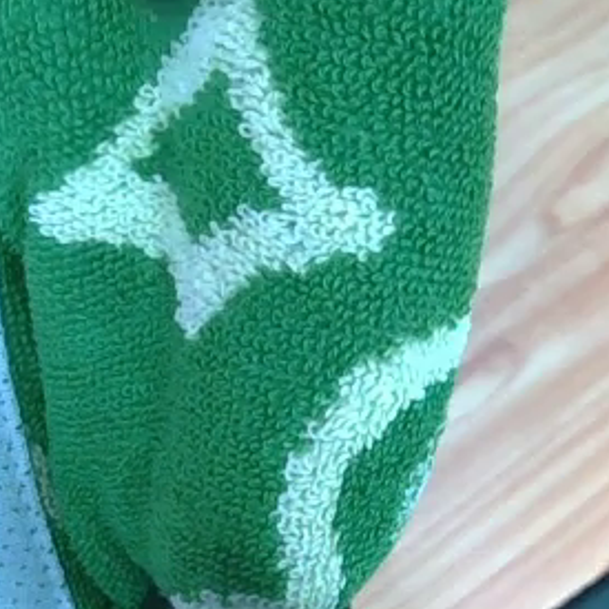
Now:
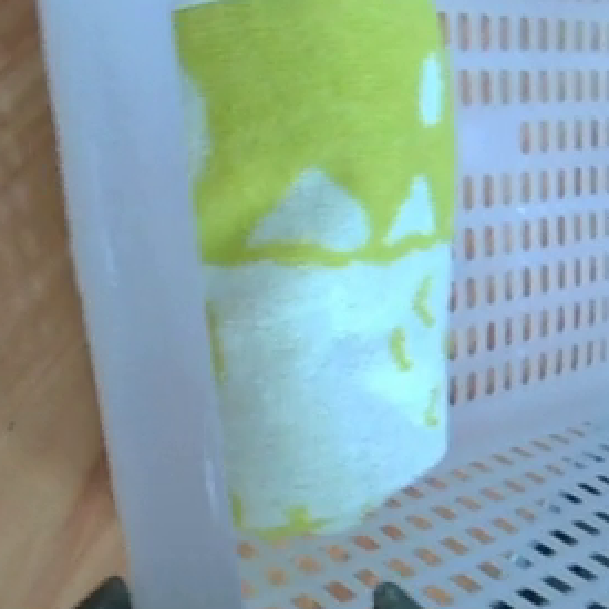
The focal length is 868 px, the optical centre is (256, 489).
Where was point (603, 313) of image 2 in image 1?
out of view
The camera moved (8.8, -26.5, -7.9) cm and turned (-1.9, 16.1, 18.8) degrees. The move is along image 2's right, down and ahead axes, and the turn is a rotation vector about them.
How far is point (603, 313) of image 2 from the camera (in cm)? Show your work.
In image 1: out of view, so can't triangulate
Depth by eye ≈ 33.4 cm
